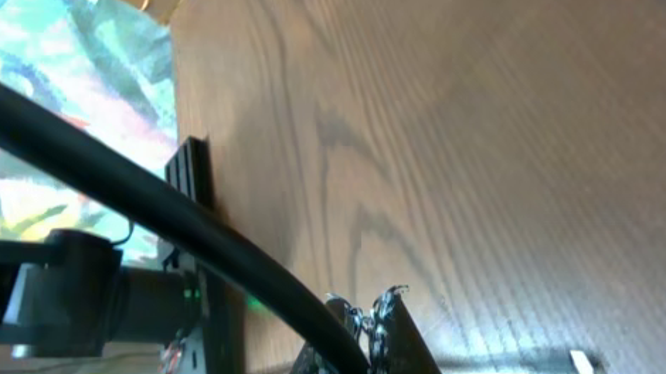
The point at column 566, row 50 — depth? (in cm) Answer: 24.7
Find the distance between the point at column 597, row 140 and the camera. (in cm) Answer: 22.2
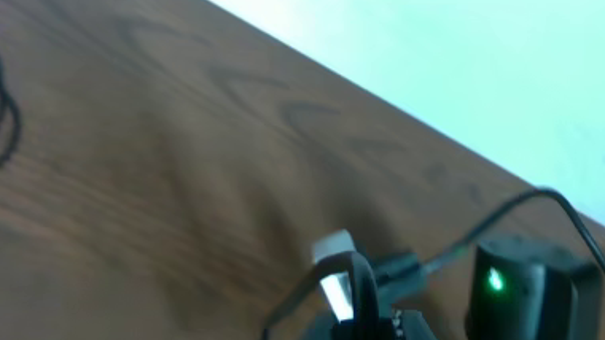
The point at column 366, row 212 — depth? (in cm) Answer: 65.1
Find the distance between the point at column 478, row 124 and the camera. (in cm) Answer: 77.2
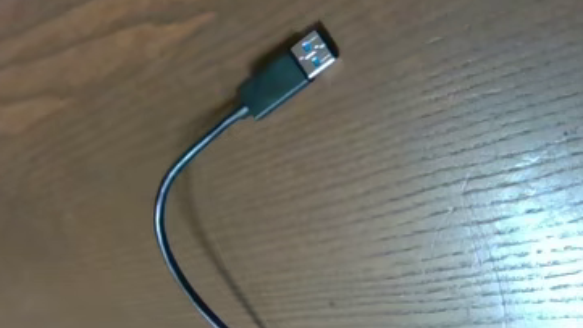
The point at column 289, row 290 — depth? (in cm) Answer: 24.2
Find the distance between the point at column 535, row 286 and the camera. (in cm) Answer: 17.5
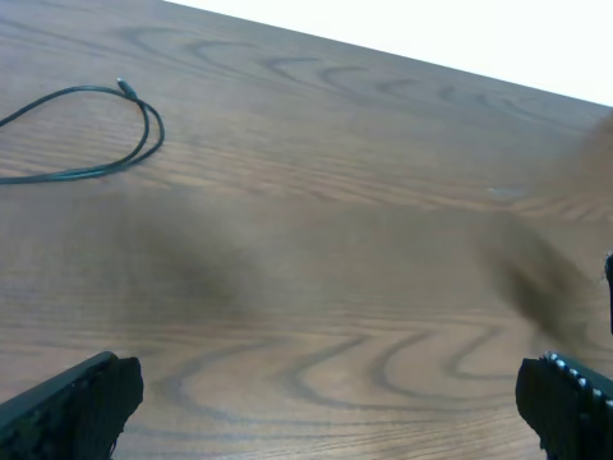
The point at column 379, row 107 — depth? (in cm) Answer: 67.0
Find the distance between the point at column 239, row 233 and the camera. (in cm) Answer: 47.6
